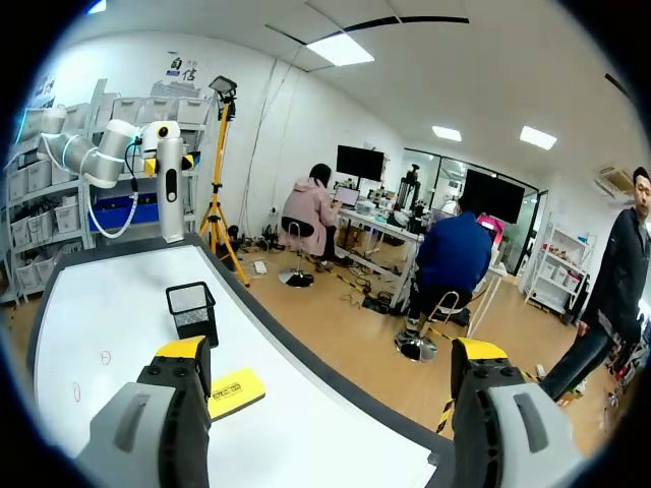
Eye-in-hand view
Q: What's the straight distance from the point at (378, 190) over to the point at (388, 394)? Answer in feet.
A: 8.0
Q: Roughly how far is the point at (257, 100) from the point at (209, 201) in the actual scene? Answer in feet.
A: 4.7
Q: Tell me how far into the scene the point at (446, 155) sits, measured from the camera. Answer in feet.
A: 15.6
